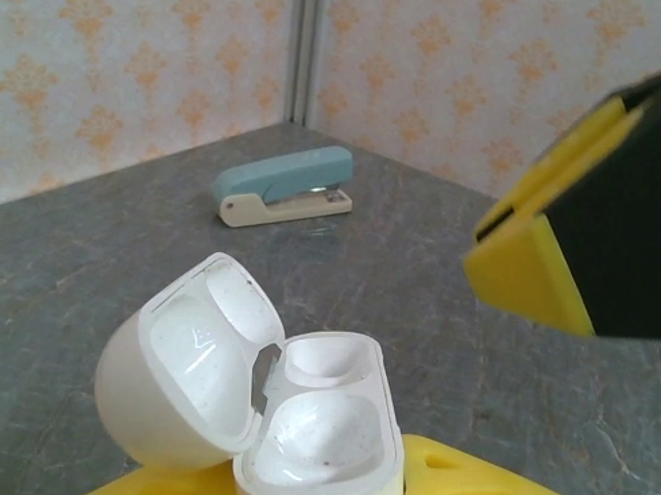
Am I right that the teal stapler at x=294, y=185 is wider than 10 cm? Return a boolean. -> False
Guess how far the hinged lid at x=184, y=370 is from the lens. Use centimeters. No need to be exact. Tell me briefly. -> The range from the camera to the hinged lid at x=184, y=370 is 6 cm.
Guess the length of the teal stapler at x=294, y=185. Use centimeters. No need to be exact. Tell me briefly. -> Along its longest axis, the teal stapler at x=294, y=185 measures 15 cm.
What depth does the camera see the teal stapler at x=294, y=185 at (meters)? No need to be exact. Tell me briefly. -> The teal stapler at x=294, y=185 appears at a camera distance of 0.54 m.
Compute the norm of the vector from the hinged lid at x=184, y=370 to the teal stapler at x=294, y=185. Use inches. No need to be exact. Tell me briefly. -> Between the hinged lid at x=184, y=370 and the teal stapler at x=294, y=185, the distance is 19 in.
